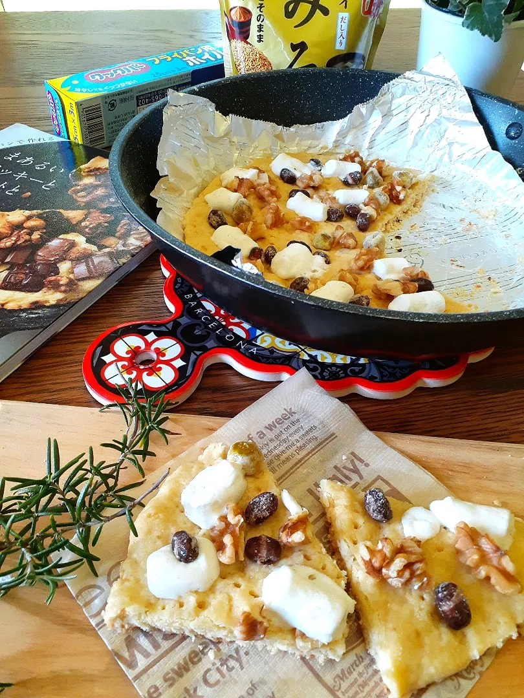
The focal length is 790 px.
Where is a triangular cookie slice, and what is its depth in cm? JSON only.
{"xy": [232, 560], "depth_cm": 29.7}
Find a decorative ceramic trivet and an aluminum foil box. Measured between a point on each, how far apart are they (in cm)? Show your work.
Decorative ceramic trivet: at (239, 349), depth ≈ 39.8 cm
Aluminum foil box: at (123, 92), depth ≈ 54.4 cm
Offset in the image plane ≈ 19.6 cm
Depth offset = 54.4 - 39.8 = 14.6 cm
Straight-line distance = √(offset in the image plane² + depth offset²) = √(19.6² + 14.6²) = 24.4 cm
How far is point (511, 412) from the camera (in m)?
0.381
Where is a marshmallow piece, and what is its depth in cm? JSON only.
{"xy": [307, 601], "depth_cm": 28.2}
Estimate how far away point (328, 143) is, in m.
0.559
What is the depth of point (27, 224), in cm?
47.7
